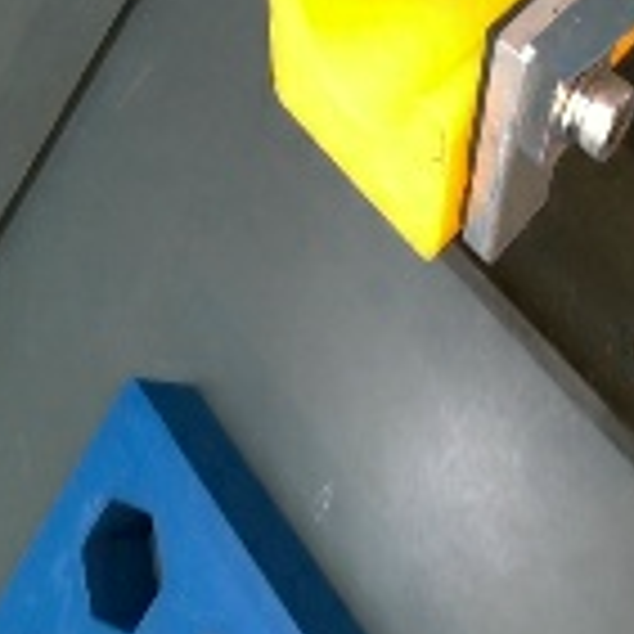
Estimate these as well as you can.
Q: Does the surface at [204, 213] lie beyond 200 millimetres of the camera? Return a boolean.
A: true
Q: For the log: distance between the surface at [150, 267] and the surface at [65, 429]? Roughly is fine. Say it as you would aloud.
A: eighty-three millimetres
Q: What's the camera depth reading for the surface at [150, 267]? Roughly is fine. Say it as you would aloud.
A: three hundred eighty-seven millimetres
